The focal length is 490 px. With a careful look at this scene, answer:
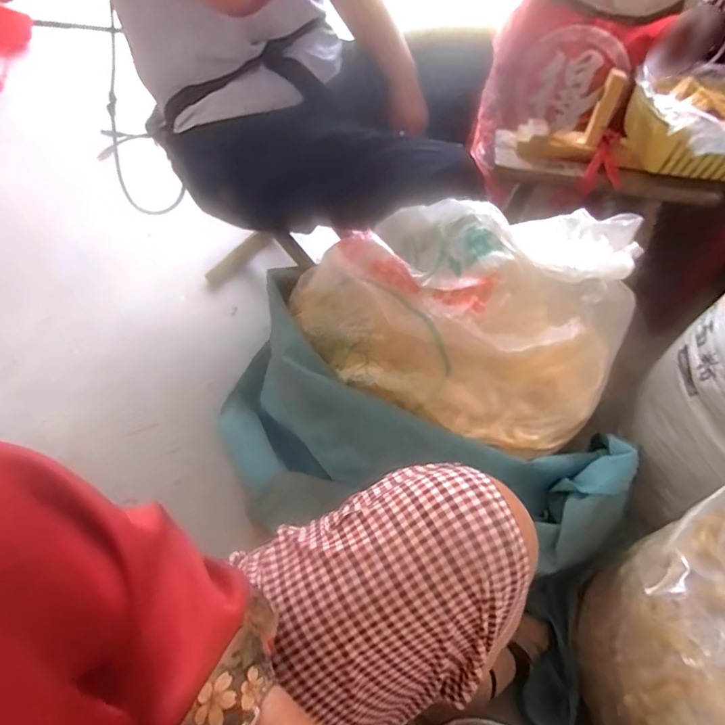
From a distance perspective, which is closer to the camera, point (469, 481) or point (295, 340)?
point (469, 481)

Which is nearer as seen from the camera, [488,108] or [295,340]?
[295,340]

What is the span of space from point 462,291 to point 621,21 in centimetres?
56.5

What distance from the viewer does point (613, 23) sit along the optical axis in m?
0.822

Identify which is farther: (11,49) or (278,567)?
(11,49)

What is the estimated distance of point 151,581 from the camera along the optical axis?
268 mm

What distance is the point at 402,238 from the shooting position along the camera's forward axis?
63.3 cm

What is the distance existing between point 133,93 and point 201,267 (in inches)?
42.29

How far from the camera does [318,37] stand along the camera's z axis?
77.6 centimetres

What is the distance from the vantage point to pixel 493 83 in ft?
3.378

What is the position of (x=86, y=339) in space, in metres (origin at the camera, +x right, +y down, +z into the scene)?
(-0.582, -0.049, 1.033)

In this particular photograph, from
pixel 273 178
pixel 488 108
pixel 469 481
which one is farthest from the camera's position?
pixel 488 108

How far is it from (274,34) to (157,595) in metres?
0.737

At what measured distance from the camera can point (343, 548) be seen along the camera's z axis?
330 millimetres

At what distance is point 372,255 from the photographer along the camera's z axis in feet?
2.048

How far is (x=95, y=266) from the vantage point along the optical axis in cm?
117.8

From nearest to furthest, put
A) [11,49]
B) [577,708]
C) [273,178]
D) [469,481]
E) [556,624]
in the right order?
[469,481] → [577,708] → [556,624] → [273,178] → [11,49]

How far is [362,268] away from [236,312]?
501mm

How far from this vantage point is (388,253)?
608 millimetres

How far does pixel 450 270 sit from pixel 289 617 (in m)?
0.412

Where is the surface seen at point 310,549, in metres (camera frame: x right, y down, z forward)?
(-0.037, 0.131, 0.344)

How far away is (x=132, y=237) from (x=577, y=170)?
40.46 inches

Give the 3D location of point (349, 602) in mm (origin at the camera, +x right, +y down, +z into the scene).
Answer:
(-8, 154, 313)
